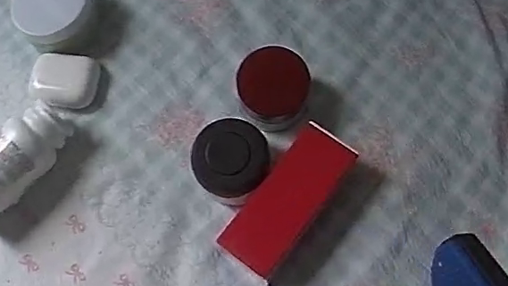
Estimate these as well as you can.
From the image, estimate how long the glossy red box really is. -> approximately 10.2 centimeters
From the bottle at (20, 155), how far is the glossy red box at (273, 220)? -> approximately 18.5 centimeters
2 centimeters of clearance, enough for the glossy red box? Return a boolean. -> false
is the black-lidded jar at (229, 151) over 3 centimeters wide
Return a boolean. -> true
Depth comparison between the small white case at (60, 79) and the glossy red box: which is farther? -> the small white case
